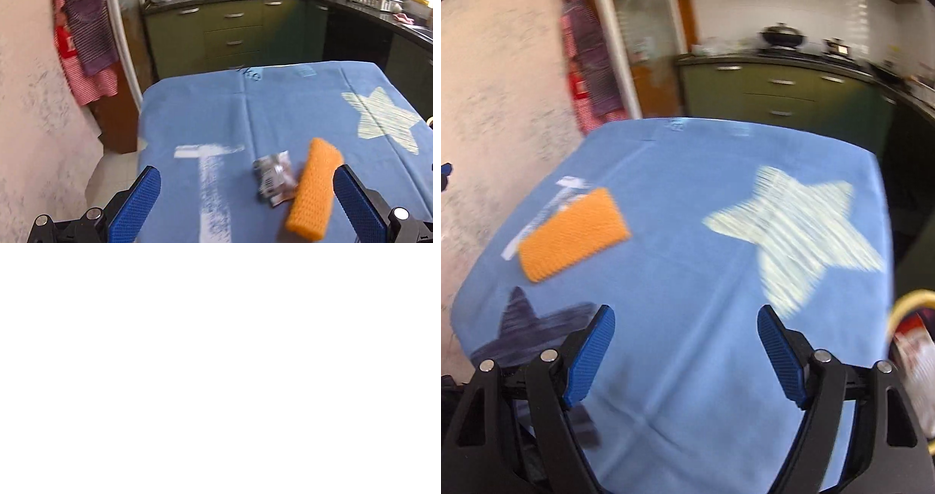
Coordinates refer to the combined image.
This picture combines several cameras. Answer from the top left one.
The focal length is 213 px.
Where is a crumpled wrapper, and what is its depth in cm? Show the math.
Position in the image: (275, 179)
Edge pixels: (258, 184), (293, 174)
Span in the image = √((293 - 258)² + (184 - 174)²) = 36 px
True span ≈ 4.8 cm
Depth = focal length × true span / span in the image = 213 × 4.8 / 36 = 28.4 cm
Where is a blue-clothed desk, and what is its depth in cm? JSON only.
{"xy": [280, 118], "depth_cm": 40.9}
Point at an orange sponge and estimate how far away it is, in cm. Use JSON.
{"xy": [313, 190], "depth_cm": 23.5}
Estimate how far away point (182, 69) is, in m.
1.591
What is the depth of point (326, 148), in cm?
28.6
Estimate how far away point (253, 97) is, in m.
0.463
